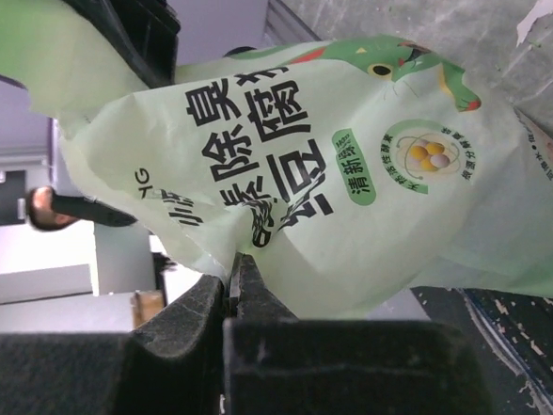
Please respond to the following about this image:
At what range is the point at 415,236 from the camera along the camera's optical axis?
0.166 m

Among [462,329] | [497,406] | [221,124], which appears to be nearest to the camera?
[221,124]

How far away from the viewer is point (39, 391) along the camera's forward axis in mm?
30

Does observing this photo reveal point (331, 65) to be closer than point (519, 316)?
Yes

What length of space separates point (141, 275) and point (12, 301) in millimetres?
2905

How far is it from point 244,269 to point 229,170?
0.211ft

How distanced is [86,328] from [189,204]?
3.446 metres

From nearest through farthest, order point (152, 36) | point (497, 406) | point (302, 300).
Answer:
point (302, 300) < point (152, 36) < point (497, 406)

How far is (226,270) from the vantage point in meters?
0.122

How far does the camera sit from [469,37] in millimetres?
315

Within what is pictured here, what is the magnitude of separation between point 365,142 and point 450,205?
4.4 centimetres

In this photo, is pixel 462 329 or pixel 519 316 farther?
pixel 462 329

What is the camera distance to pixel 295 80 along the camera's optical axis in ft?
0.613

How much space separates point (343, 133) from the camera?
181 millimetres

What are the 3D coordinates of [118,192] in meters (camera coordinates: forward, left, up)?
(0.152, 0.061, 0.006)

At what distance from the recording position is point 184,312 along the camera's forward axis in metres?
0.087

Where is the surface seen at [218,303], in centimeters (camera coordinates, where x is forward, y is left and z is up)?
(9.2, 1.3, -2.2)

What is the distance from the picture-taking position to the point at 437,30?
13.60 inches

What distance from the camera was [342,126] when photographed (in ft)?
0.602

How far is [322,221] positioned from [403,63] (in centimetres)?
9.9

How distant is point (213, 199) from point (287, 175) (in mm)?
33

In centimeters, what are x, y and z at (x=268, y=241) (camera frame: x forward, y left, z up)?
(15.7, 0.3, -1.3)

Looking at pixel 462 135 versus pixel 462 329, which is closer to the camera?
pixel 462 135
